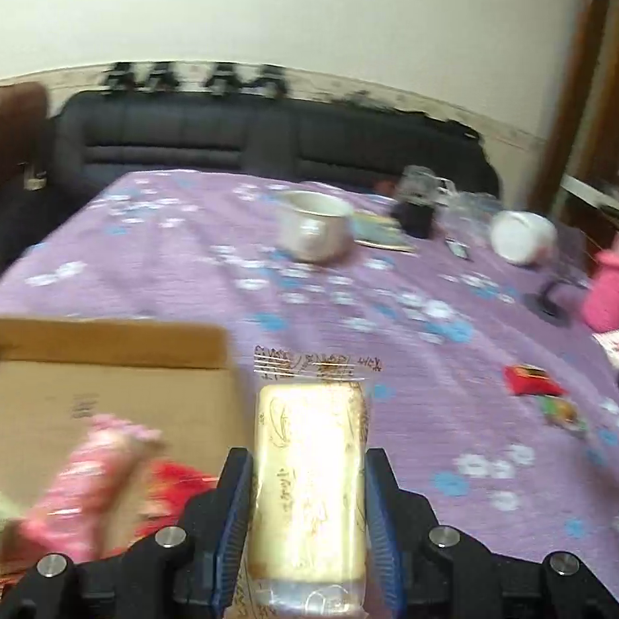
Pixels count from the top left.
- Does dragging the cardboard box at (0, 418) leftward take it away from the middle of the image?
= yes
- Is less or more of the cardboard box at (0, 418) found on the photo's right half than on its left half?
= less
